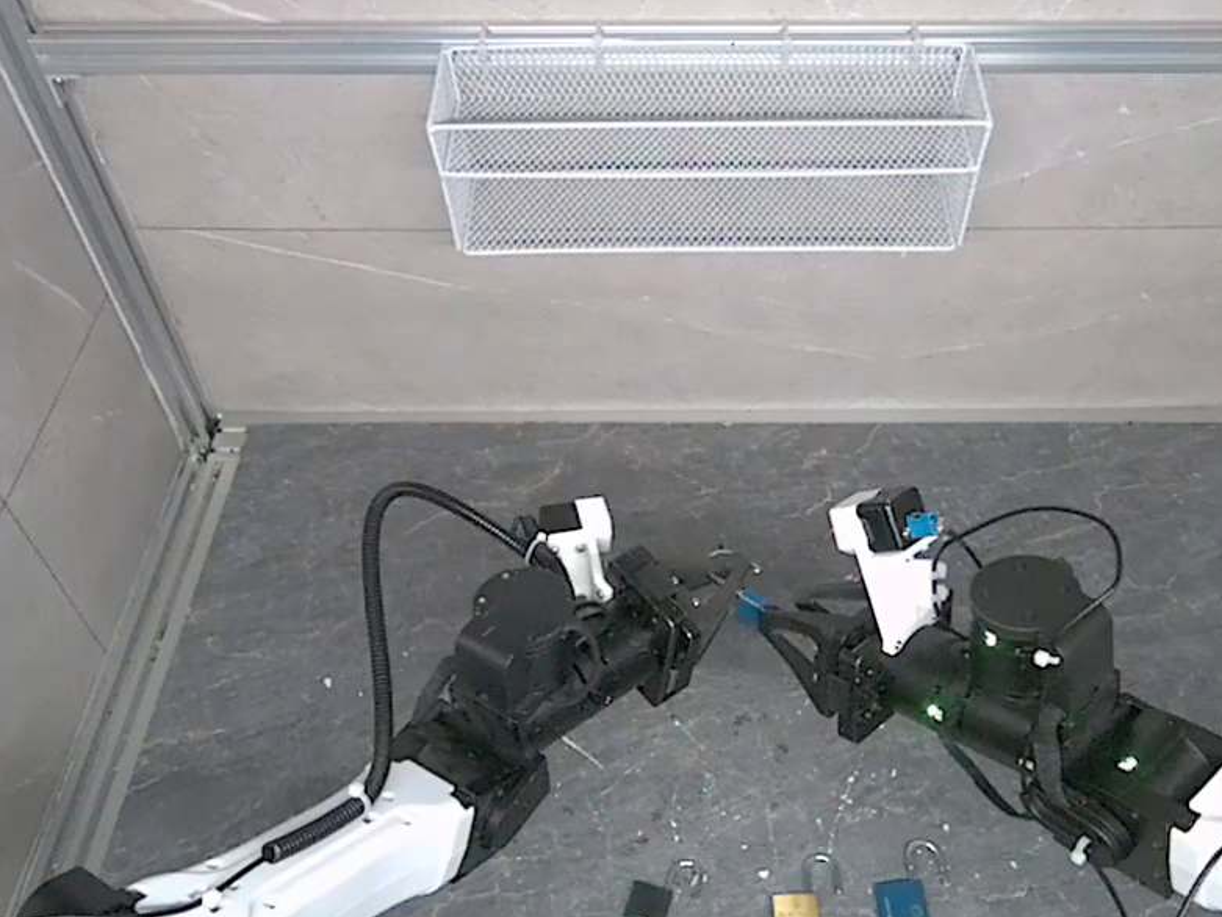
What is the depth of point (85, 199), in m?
1.016
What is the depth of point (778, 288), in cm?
114.2
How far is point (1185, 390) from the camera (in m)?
1.251
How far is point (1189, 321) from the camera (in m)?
1.179
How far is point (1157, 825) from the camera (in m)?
0.547
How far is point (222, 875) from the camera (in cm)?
49.9
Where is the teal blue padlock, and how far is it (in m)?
(902, 900), 0.887 m
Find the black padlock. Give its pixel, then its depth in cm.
(646, 905), 88.3 cm
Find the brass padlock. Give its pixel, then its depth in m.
(800, 908), 0.896 m
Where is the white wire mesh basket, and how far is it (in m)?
(523, 169), 0.956 m
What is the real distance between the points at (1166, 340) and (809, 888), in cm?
68.9
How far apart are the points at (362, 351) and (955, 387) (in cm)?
63.5
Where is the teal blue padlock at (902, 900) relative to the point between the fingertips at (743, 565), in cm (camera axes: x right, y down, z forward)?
12.7, 26.4, 9.3
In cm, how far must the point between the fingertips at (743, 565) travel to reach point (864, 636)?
13.3
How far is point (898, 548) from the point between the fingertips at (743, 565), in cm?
16.8
